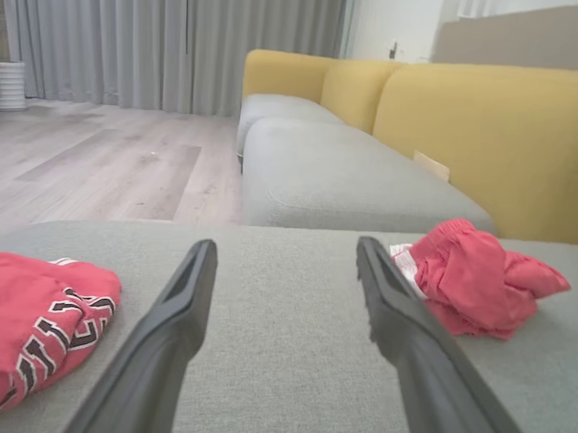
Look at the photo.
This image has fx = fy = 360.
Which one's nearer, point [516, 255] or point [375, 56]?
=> Of point [516, 255] and point [375, 56], the one in front from the camera's view is point [516, 255].
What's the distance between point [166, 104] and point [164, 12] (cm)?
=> The 3D distance between point [166, 104] and point [164, 12] comes to 83 centimetres.
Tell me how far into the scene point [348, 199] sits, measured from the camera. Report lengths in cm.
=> Point [348, 199] lies at roughly 79 centimetres from the camera.
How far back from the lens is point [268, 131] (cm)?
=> Along the camera's viewing axis, point [268, 131] is 140 centimetres out.
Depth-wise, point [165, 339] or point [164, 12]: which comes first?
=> Between point [164, 12] and point [165, 339], the nearer to the camera turns out to be point [165, 339].
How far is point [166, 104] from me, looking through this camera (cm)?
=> Along the camera's viewing axis, point [166, 104] is 366 centimetres out.
